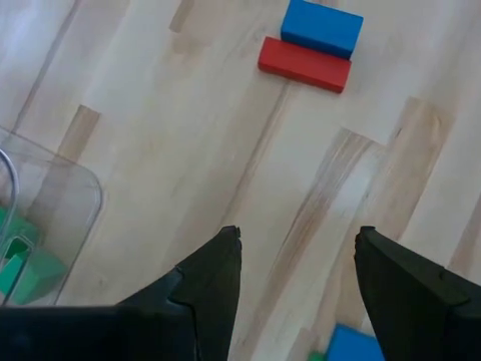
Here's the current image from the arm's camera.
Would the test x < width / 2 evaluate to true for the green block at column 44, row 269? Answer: yes
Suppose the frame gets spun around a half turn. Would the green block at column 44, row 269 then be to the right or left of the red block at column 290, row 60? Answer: right
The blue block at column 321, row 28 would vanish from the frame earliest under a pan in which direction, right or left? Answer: left
